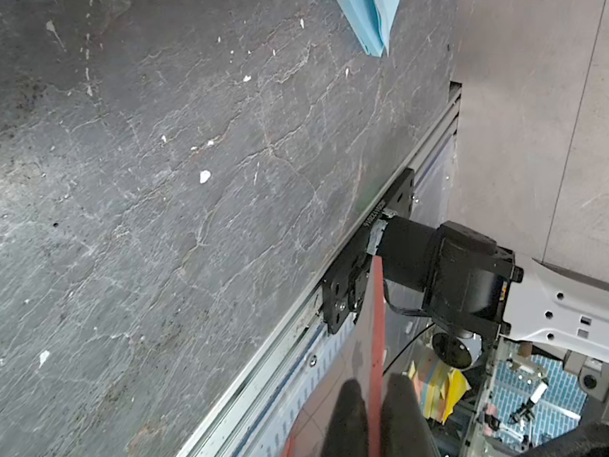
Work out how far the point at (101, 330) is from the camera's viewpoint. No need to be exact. 24 centimetres
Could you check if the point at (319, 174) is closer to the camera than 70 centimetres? yes
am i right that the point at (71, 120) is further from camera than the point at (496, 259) no
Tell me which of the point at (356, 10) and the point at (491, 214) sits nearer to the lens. the point at (356, 10)
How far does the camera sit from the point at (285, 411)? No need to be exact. 43 centimetres
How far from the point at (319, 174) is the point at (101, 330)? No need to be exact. 19 centimetres
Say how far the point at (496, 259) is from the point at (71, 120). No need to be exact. 34 centimetres
